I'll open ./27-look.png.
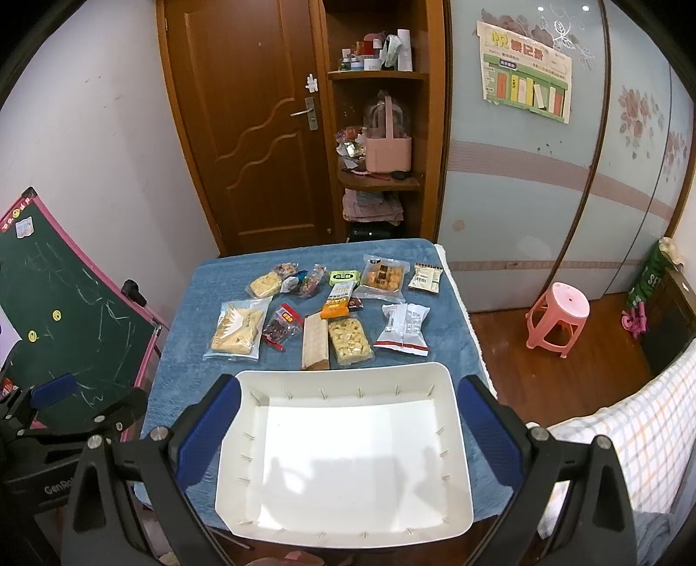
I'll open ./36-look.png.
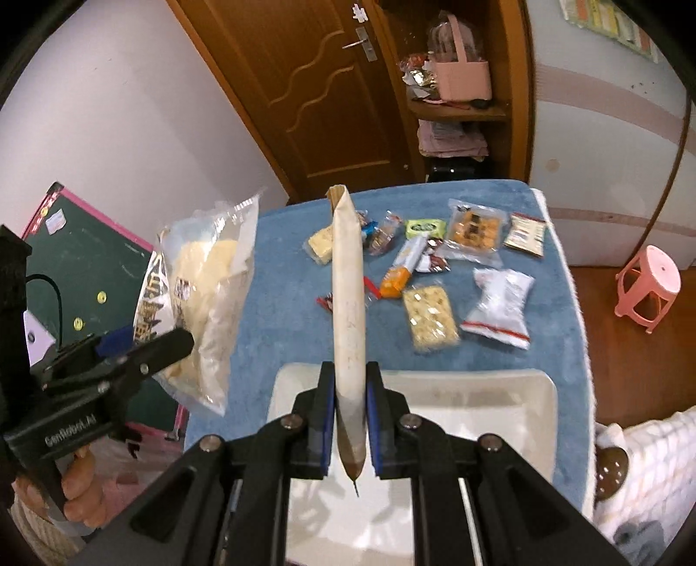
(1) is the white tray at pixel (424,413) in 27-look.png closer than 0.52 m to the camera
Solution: yes
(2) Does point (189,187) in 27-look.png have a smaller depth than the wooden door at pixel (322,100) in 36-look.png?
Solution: no
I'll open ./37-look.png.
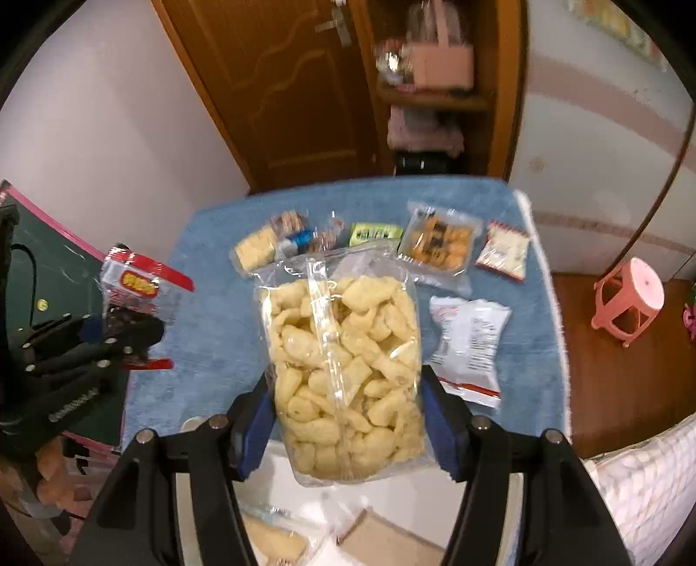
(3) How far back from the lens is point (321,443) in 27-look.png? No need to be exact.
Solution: ~0.37 m
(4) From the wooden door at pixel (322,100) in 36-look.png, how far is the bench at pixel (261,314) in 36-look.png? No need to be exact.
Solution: ~1.21 m
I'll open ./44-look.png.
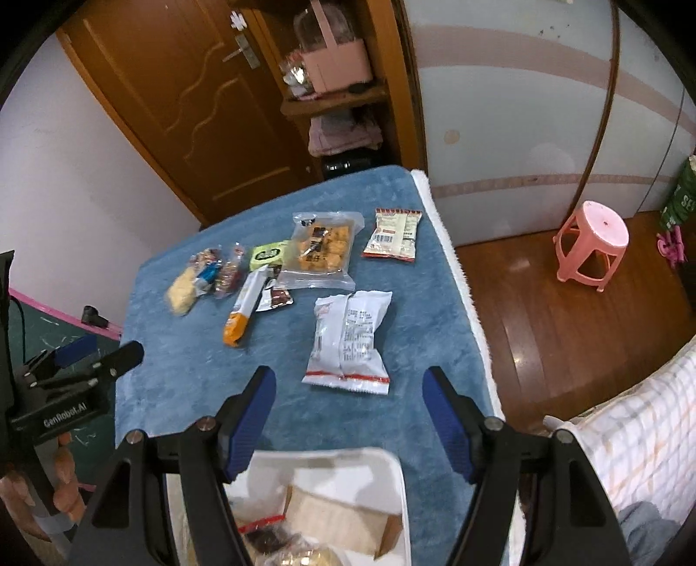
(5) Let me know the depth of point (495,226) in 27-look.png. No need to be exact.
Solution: ~0.94 m
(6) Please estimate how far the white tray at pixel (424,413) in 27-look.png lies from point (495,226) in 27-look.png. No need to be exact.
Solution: ~0.88 m
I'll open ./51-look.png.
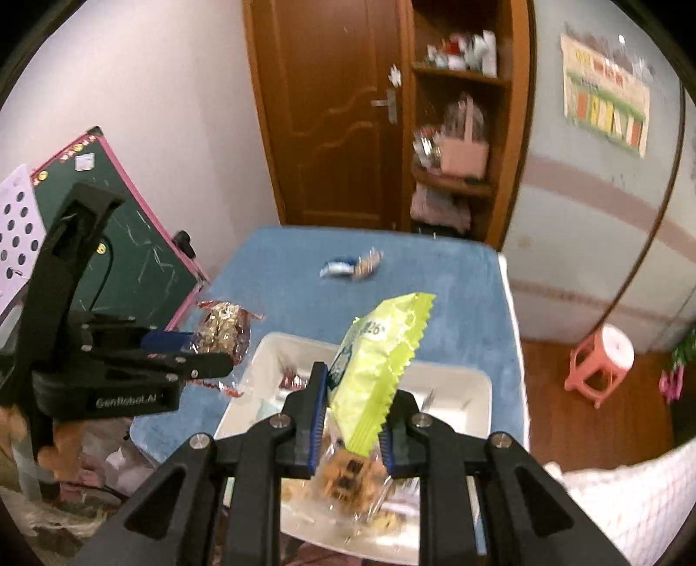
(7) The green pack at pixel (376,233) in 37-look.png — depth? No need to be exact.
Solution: ~0.36 m
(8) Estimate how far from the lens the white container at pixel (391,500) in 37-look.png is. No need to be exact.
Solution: ~0.22 m
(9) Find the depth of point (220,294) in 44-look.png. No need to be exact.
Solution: ~0.38 m
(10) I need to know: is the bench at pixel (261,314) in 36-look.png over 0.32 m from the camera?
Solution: yes
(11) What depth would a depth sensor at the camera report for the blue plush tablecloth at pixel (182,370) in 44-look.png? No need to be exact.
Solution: ~0.35 m
